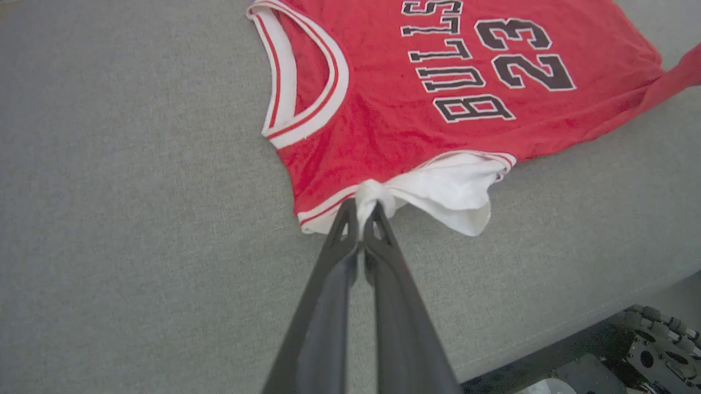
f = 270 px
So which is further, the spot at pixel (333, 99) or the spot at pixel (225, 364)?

the spot at pixel (333, 99)

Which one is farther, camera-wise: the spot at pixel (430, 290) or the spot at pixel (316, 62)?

the spot at pixel (316, 62)

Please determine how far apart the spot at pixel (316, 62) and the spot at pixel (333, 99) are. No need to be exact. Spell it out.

four centimetres

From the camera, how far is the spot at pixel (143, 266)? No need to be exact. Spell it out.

nineteen centimetres

